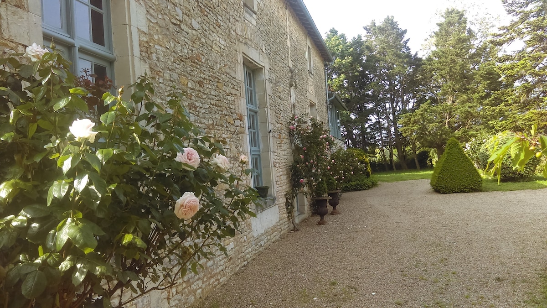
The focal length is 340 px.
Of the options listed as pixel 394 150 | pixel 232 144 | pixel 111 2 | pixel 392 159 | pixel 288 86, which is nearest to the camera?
pixel 111 2

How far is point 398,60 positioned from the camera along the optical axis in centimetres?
2644

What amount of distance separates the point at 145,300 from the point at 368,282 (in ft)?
8.22

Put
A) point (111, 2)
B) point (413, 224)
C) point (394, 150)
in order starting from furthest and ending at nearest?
1. point (394, 150)
2. point (413, 224)
3. point (111, 2)

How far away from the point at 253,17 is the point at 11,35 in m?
4.60

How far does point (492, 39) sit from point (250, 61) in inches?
741

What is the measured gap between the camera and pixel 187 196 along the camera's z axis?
1719mm

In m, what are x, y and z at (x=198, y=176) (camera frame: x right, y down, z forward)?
(-0.45, 0.13, 2.03)

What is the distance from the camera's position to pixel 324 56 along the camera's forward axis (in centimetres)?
1433

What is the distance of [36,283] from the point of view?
1295 mm

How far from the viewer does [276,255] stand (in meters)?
5.37

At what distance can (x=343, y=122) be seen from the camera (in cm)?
2653

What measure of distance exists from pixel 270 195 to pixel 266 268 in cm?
171

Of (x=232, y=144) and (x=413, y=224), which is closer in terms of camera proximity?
(x=232, y=144)

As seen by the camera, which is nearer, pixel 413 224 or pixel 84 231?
pixel 84 231

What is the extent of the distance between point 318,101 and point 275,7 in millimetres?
5241

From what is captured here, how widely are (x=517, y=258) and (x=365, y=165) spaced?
1264cm

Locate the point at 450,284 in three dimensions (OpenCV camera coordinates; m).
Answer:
(1.96, 1.44, 3.78)

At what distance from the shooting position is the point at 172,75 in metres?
3.56

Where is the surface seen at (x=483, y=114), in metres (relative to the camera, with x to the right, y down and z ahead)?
(12.59, -2.35, 20.45)

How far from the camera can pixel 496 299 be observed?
3.34 metres

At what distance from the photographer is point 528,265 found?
4184mm

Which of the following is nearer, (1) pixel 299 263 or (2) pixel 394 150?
(1) pixel 299 263
